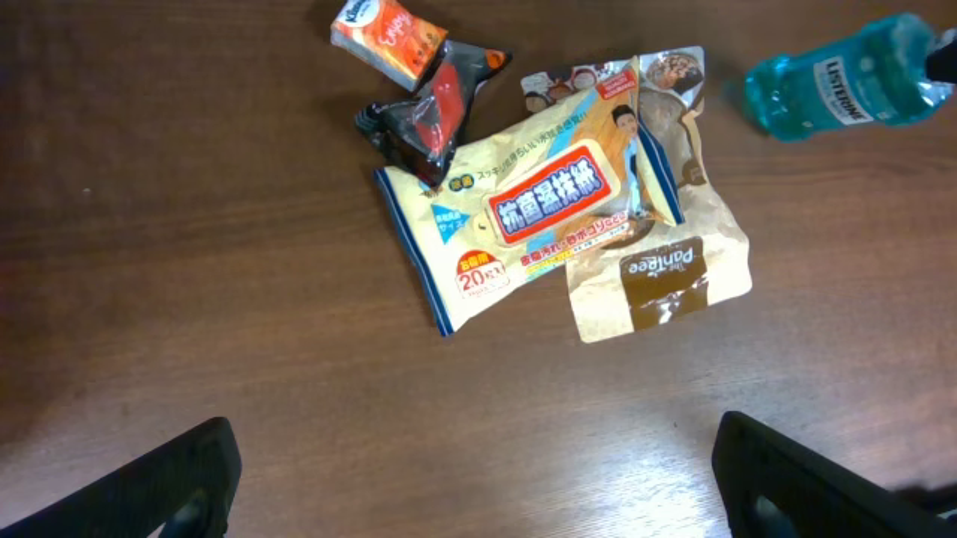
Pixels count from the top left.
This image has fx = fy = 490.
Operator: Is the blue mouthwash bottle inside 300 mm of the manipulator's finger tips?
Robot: No.
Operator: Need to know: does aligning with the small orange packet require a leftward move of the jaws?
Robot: Yes.
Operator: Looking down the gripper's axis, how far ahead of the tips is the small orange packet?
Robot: The small orange packet lies ahead of the gripper tips, along the gripper axis, by 327 mm.
